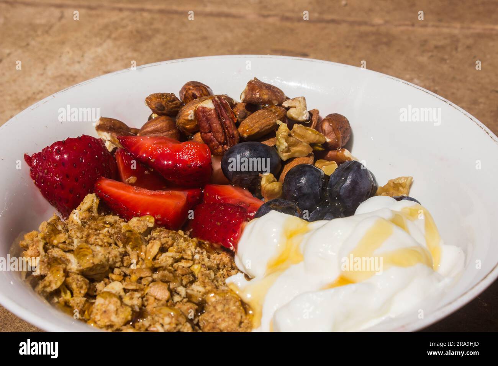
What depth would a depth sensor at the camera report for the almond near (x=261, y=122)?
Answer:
26.1 cm
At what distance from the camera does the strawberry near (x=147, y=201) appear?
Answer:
24.2 cm
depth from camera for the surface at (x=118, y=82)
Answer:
29.0 cm
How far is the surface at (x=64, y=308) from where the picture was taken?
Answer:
20.9 cm
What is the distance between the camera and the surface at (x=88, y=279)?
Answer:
21.6 cm
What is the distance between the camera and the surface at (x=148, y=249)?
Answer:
22.2 cm
